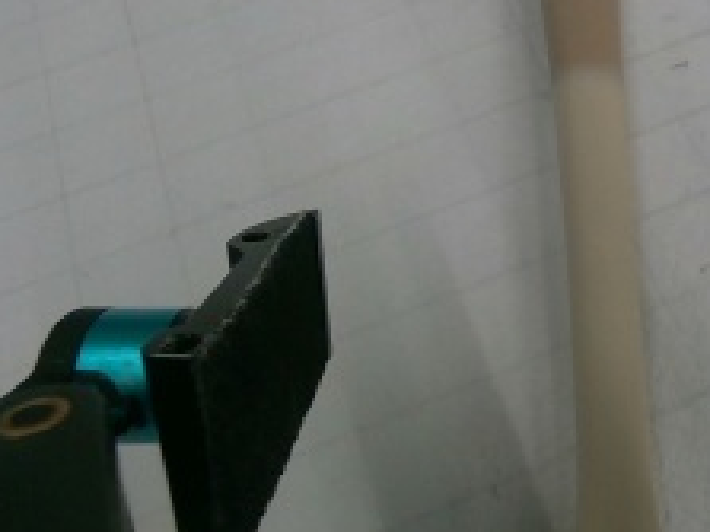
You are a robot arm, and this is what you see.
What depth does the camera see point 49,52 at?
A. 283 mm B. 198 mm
B
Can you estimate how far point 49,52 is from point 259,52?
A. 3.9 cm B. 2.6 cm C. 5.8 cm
C
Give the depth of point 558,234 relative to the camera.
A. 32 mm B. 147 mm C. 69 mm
B
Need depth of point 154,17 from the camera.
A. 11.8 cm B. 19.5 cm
B
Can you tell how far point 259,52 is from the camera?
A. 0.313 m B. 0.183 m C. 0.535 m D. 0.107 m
B
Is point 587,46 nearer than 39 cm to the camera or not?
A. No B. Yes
B
